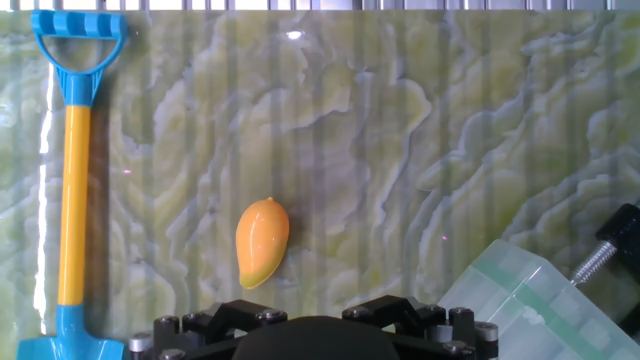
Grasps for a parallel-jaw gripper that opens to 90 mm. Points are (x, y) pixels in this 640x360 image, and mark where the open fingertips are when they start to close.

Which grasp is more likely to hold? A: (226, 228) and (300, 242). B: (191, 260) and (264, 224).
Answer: A

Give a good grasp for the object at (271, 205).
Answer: [[226, 241], [300, 240]]

